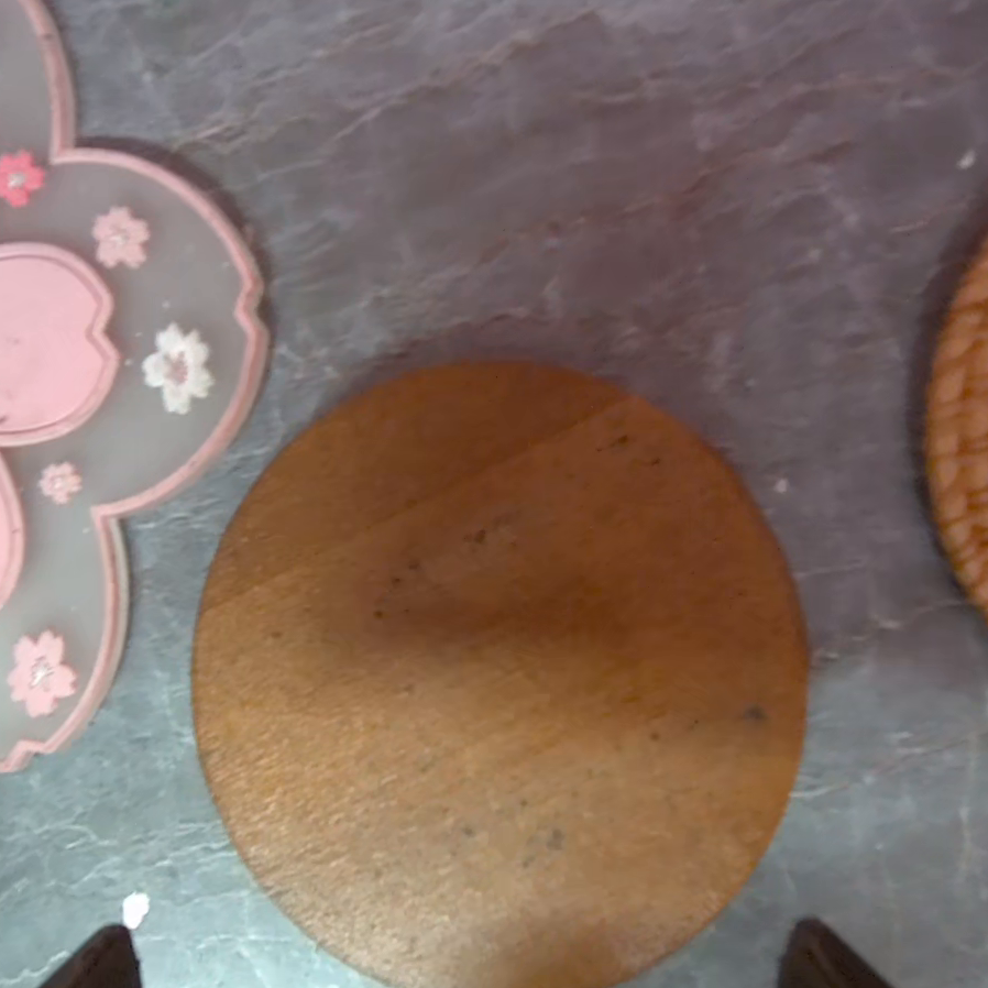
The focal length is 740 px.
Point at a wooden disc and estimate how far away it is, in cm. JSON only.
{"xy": [497, 687], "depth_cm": 13.2}
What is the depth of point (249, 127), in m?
0.14
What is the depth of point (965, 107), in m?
0.13
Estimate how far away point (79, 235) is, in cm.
14.5
